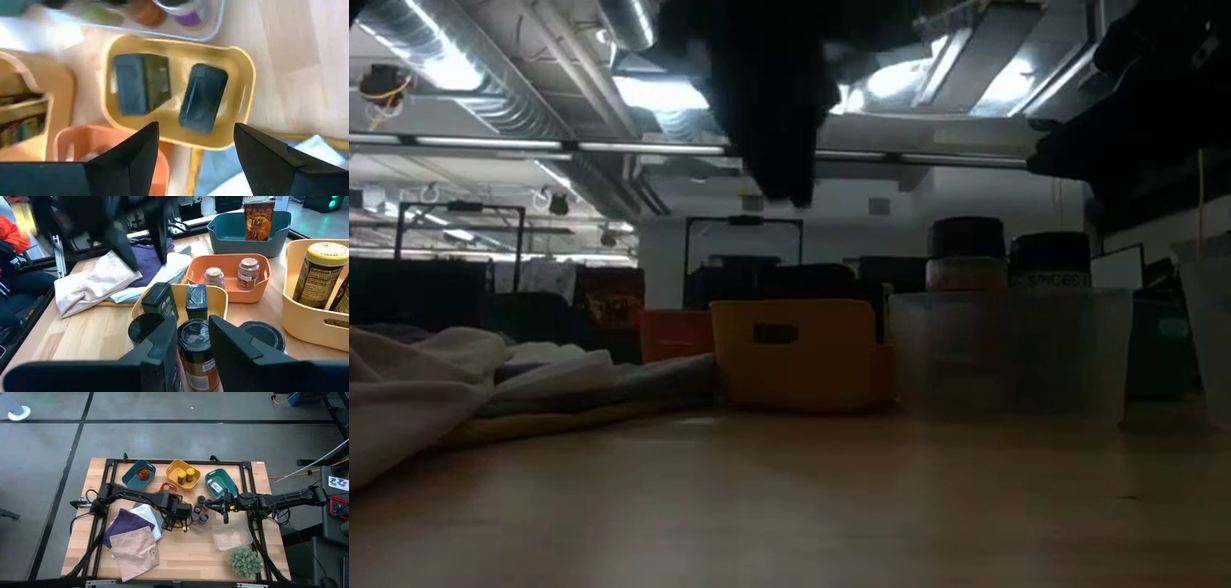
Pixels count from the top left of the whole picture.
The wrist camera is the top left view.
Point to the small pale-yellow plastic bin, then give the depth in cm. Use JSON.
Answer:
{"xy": [243, 60], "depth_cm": 16.6}

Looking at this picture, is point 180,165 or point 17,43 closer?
point 180,165

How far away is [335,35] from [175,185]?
0.27m

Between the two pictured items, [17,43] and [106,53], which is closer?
[106,53]

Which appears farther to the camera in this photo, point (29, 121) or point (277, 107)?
point (29, 121)

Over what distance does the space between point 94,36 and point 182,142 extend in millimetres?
191

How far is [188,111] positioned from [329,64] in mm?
169

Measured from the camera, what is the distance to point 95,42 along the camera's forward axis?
0.808ft

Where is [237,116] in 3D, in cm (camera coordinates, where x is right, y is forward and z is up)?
(6.5, 18.5, -1.8)

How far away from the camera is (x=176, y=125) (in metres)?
0.21

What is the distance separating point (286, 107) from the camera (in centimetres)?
20.7

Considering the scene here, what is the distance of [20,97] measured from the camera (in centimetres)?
25.4

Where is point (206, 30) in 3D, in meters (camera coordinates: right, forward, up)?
(0.036, 0.211, 0.084)

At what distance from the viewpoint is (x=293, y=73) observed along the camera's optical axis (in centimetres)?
19.9

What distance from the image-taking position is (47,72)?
0.23 meters

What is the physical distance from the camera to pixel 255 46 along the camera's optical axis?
0.20 meters

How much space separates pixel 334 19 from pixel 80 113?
344 mm

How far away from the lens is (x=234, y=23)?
0.665ft
